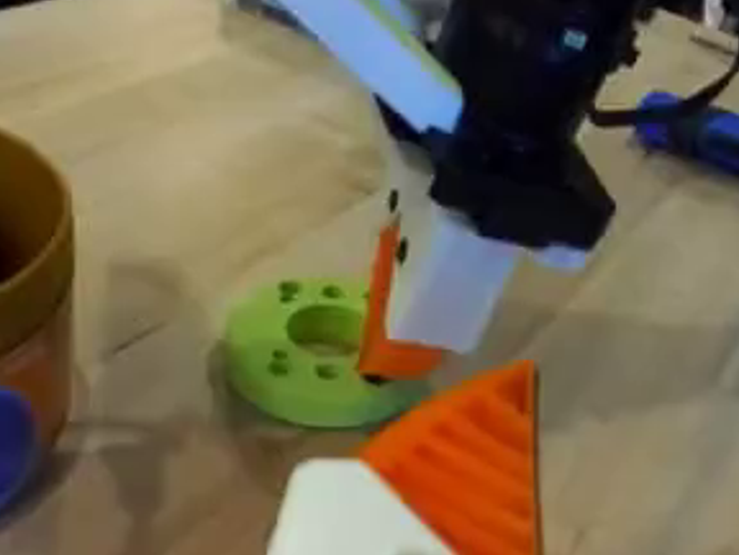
From the camera's point of view, is the surface at 668,55 more than 60 cm away?
A. Yes
B. No
A
Is the surface at 555,430 located more distant from the camera compared to the surface at 550,32?
A. Yes
B. No
A
Does the surface at 11,337 sit beyond the 22 cm mark from the camera?
A. No
B. Yes
B
Depth to the surface at 676,396, please.
A. 23.5 cm
B. 43.6 cm
B
Which is the closer of the two, the surface at 406,394 or the surface at 152,39?
A. the surface at 152,39
B. the surface at 406,394
B
Let me check the distance from the surface at 676,396 to the surface at 406,394.
A. 65.4 cm
B. 38.9 cm
C. 13.8 cm
D. 23.2 cm
C
